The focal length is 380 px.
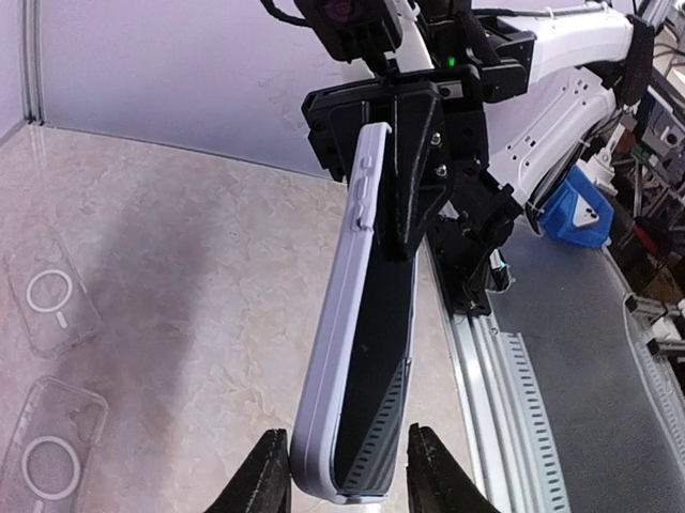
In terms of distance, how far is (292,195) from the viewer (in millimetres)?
544

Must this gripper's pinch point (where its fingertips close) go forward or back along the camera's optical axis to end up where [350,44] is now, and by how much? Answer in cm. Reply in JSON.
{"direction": "forward", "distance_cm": 5.6}

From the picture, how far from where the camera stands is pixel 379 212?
5.74 inches

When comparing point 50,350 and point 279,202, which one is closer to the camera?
point 50,350

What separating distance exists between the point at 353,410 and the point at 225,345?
0.269m

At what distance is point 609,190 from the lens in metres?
1.091

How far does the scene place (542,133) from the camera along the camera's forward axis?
1.295ft

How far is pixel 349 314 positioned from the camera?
4.06 inches

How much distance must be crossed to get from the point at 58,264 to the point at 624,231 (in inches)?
133.40

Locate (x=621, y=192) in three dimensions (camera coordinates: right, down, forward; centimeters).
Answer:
(281.6, -65.3, 308.5)

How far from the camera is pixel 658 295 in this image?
2.239m

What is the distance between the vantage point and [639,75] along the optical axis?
1.023 ft

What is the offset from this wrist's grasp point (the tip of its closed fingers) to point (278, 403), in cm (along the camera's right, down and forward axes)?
(-6.0, 8.2, 22.9)

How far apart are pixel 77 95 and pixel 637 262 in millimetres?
3407

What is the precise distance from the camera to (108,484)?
8.63 inches

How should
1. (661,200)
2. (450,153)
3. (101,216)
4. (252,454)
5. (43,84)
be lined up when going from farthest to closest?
(661,200) → (43,84) → (101,216) → (450,153) → (252,454)

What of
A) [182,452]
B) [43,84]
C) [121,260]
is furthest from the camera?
[43,84]

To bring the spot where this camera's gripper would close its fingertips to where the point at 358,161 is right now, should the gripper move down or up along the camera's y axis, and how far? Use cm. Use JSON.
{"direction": "up", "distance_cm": 8.8}

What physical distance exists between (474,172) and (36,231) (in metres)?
0.463

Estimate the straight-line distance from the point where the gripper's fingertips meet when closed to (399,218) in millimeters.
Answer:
90

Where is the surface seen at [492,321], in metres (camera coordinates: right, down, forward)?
(0.204, 0.087, 0.486)

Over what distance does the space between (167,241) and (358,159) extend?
0.340 metres

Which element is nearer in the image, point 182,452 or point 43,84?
point 182,452

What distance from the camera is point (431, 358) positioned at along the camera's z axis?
0.414 m

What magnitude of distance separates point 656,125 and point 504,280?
0.498 m

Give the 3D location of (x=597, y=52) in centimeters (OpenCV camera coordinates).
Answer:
(25.8, -20.8, 28.4)

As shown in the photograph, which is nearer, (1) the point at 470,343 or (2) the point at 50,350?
(2) the point at 50,350
